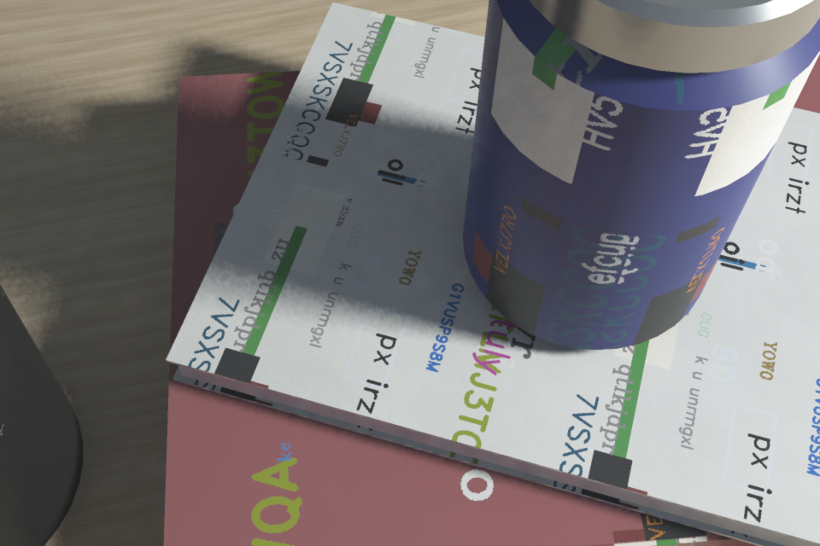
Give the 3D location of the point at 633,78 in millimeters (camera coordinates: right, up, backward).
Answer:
(40, 35, -191)

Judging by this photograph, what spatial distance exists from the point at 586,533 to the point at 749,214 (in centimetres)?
10.2

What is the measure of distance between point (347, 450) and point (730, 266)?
11.4cm

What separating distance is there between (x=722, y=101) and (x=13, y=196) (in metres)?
0.24

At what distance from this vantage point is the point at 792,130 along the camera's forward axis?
316 millimetres

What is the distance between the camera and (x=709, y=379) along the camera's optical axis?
27.2 centimetres

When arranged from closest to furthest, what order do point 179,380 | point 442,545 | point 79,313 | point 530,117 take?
point 530,117 < point 442,545 < point 179,380 < point 79,313

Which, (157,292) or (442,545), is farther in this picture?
(157,292)

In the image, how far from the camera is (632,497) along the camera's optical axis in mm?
263

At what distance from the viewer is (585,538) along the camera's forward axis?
0.26 metres

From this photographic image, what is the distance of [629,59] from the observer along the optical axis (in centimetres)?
18.7

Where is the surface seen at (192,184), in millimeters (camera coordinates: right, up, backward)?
(-64, 26, -315)

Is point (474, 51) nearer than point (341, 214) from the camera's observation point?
No

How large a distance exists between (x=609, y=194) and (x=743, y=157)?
0.088ft

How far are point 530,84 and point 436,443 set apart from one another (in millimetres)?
105

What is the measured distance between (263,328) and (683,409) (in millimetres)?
108

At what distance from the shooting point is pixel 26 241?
0.33 meters

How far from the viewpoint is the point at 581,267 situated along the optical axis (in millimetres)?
239

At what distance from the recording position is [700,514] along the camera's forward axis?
0.26 m

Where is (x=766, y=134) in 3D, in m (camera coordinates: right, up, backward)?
(0.069, 0.027, -0.209)

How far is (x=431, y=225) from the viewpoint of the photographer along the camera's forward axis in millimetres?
295

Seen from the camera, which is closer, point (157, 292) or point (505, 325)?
point (505, 325)

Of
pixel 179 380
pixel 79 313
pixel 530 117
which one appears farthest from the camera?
pixel 79 313
